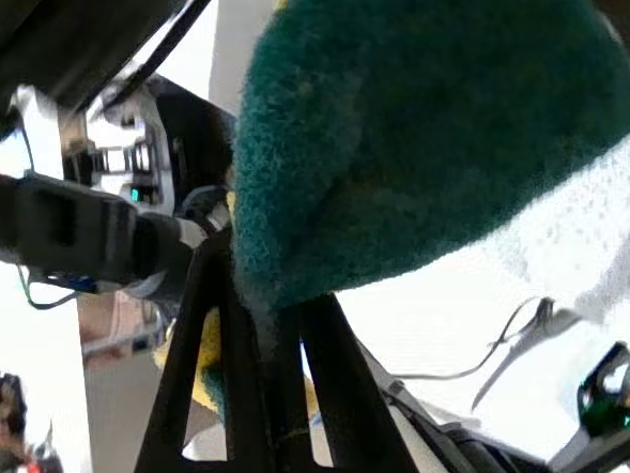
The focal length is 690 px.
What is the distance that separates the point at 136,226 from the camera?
60.6 centimetres

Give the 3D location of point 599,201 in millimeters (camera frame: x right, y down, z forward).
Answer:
(129, -15, 350)

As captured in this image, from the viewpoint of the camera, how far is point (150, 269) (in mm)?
614

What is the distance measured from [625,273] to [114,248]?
386mm

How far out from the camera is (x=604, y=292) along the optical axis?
35.7 cm

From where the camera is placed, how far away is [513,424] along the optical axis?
4.069 ft

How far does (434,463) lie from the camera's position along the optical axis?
1.733 feet

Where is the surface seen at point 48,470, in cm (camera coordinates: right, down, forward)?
(-69.9, 61.7, 169.6)

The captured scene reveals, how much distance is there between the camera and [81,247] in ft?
1.771

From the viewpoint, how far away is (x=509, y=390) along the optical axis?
1238 mm

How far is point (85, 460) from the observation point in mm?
1569

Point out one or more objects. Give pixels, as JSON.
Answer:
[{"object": "sponge", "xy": [409, 98]}]
